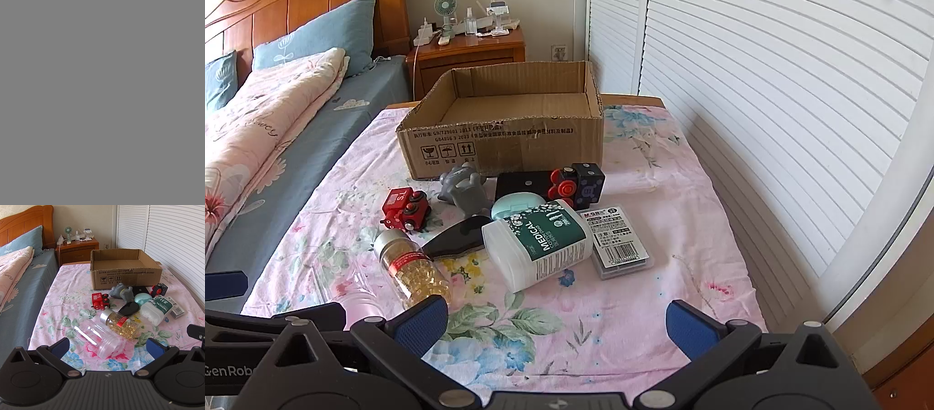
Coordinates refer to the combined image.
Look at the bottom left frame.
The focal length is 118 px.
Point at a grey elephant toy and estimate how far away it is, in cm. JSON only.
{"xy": [123, 293], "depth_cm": 32.3}
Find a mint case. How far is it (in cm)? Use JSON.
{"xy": [142, 298], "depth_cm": 33.8}
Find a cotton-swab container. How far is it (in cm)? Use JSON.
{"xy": [156, 310], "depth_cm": 27.5}
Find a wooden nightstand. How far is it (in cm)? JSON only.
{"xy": [78, 247], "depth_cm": 109.2}
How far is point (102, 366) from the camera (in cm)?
22.3
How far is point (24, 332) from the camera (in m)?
0.371
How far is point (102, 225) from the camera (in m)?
1.295
